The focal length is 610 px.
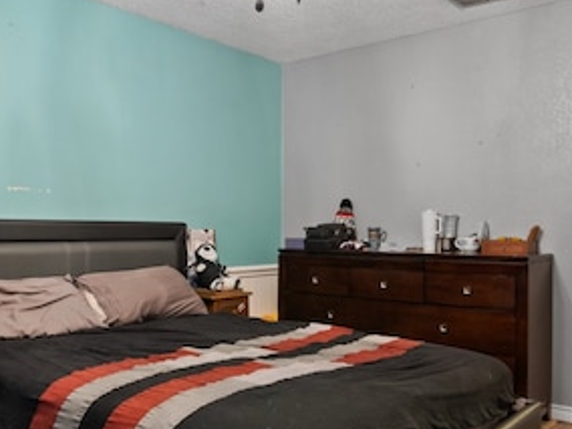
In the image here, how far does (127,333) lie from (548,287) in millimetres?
2422

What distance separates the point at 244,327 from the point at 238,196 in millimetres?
1814

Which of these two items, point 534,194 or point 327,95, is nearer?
point 534,194

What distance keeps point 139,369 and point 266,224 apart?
2845 millimetres

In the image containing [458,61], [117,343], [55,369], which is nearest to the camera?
[55,369]

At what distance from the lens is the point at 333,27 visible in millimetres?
4147

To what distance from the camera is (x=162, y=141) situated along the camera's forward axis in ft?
13.1

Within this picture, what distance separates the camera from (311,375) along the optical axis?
1948 mm

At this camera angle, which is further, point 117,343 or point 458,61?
point 458,61

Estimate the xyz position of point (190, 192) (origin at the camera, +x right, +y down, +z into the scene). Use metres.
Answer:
(-0.66, -0.14, 4.18)

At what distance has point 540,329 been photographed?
3.43 metres

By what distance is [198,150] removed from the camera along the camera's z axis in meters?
4.25

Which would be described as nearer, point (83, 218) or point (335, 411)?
point (335, 411)

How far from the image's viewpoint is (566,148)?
365cm

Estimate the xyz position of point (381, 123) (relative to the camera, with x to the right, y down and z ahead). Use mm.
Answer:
(688, -647, 4453)

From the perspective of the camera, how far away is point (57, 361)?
2170mm

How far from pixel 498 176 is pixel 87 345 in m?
2.72

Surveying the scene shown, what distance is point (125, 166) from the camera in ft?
12.4

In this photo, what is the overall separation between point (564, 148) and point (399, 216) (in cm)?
117

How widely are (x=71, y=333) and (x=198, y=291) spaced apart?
4.09ft

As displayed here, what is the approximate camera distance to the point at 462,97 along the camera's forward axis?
407 centimetres

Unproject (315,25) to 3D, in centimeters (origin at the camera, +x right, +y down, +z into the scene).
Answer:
(19, -124, 410)

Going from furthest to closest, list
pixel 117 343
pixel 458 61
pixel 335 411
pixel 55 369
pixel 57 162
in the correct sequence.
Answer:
pixel 458 61
pixel 57 162
pixel 117 343
pixel 55 369
pixel 335 411
